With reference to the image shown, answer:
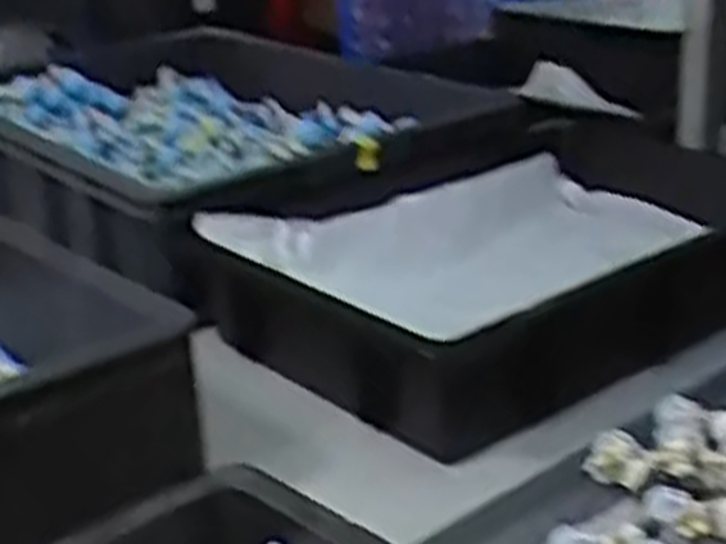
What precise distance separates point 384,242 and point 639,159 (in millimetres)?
214

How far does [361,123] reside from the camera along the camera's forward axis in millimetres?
1139

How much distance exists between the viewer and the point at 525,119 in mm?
1029

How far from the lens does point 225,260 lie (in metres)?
0.834

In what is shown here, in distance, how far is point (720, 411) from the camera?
0.679 metres

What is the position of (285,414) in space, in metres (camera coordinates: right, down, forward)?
(-0.054, 0.099, 0.813)

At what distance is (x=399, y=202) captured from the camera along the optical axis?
3.161 ft

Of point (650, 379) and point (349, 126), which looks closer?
point (650, 379)

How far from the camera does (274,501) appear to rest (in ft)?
1.811

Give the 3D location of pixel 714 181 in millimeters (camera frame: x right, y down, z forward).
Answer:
(266, -69, 878)

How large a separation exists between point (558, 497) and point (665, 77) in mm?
460

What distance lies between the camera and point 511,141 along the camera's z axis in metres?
1.053

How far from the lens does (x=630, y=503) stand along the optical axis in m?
0.658

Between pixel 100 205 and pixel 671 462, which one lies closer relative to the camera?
pixel 671 462

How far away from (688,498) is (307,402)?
288 mm

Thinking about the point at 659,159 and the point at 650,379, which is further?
the point at 659,159

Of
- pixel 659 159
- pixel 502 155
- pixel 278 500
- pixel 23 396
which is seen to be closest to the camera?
pixel 278 500

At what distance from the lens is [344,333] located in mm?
764

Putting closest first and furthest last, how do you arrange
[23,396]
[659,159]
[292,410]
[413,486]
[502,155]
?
[23,396] → [413,486] → [292,410] → [659,159] → [502,155]

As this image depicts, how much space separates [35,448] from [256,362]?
255 millimetres

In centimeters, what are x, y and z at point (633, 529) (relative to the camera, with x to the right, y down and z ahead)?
(14.2, 13.5, 60.8)

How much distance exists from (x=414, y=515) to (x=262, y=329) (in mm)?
185

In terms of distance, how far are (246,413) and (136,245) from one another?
0.754 ft
